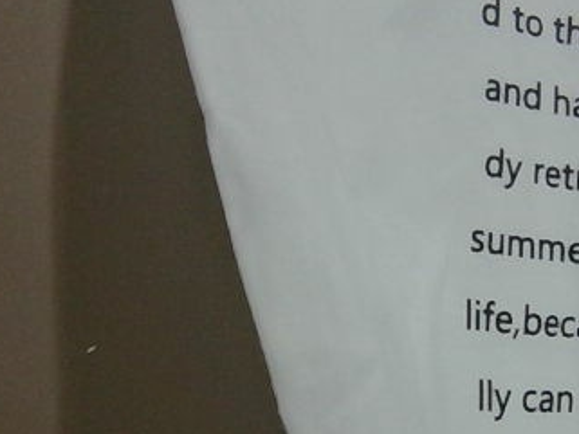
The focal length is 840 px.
The scene depth at the spot at [554, 27] is 24.5 cm.
Looking at the spot at [26, 236] and the spot at [531, 332], the camera sits closer to the spot at [26, 236].
Of the spot at [480, 60] and the spot at [127, 224], the lower depth value goes to the spot at [127, 224].
